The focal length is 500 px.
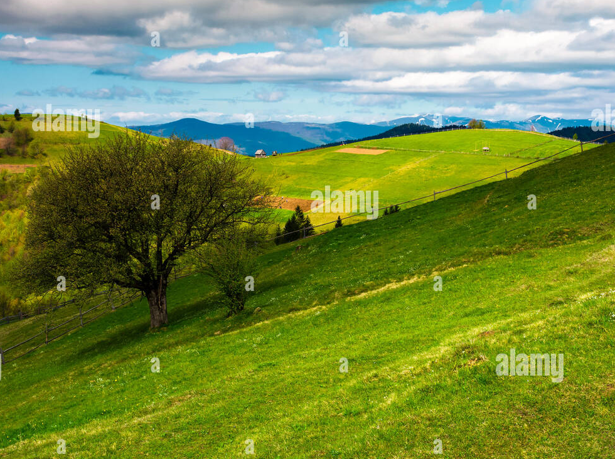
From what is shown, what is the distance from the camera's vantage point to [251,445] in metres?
16.0

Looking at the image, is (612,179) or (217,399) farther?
(612,179)

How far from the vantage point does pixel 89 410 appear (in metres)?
25.1

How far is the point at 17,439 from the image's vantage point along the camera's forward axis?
23.7 m

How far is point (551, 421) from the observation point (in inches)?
540

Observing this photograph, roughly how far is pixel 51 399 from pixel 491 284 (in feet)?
86.1

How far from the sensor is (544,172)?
53.4 m

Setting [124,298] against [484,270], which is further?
[124,298]

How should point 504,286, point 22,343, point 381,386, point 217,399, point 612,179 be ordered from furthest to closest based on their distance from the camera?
point 22,343 → point 612,179 → point 504,286 → point 217,399 → point 381,386

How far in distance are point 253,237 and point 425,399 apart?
32.8 metres

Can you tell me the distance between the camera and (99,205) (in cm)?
4079

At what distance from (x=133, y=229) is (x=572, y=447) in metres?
36.2

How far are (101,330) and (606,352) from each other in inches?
1933

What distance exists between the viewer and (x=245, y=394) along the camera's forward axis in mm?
21177

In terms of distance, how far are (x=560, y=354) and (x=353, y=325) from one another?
1270 centimetres

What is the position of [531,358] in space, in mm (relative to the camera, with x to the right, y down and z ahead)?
(7525, 4361, 16446)

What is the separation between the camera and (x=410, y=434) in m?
14.6

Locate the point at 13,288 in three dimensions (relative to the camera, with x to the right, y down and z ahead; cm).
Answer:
(-2496, 502, 4501)

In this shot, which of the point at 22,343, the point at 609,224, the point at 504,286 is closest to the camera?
the point at 504,286

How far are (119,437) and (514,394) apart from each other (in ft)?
48.0

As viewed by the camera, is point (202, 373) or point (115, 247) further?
point (115, 247)

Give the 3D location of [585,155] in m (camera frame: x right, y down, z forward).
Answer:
(30.97, -8.23, 54.24)

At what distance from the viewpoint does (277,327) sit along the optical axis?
31.9 metres
